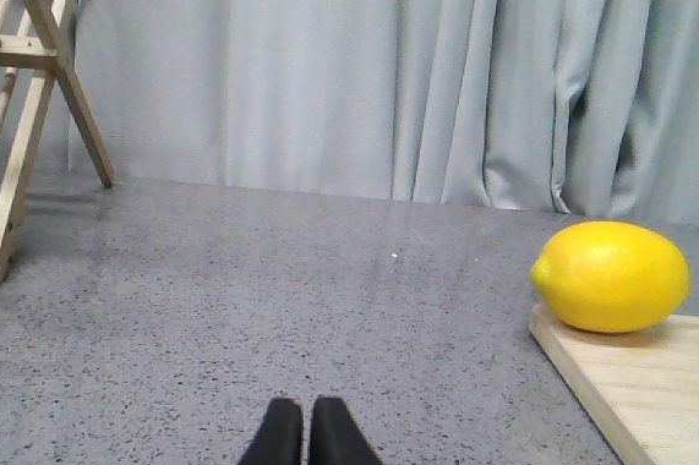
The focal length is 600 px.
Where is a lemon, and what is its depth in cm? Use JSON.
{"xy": [610, 275], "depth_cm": 32.7}
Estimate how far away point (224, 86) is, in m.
0.68
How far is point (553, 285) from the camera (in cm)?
34.3
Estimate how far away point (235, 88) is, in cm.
67.7
